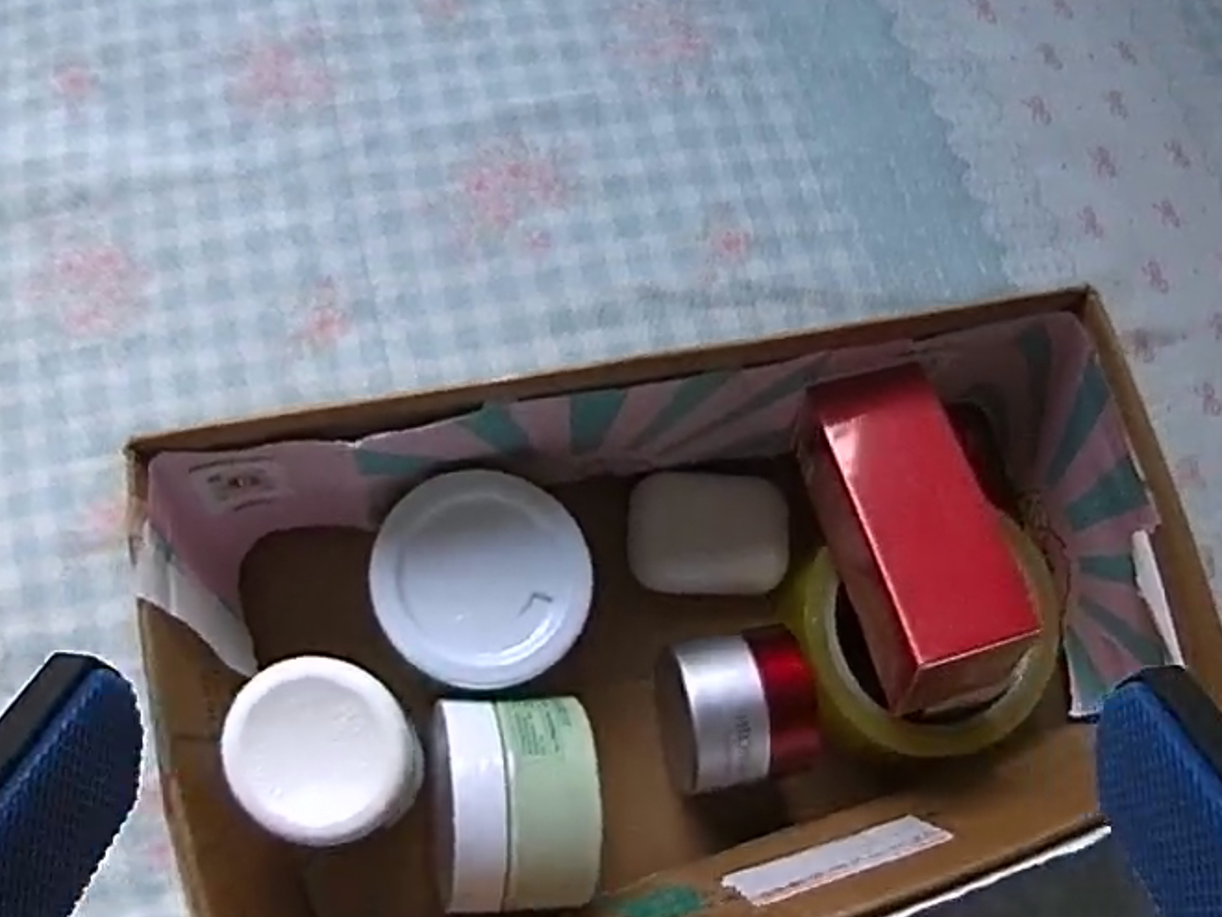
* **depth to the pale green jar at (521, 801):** 11.8 in
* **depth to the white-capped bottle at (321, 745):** 10.3 in
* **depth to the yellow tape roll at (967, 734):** 13.9 in
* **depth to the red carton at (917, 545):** 12.7 in
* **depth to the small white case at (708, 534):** 15.4 in
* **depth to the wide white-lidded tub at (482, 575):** 13.3 in
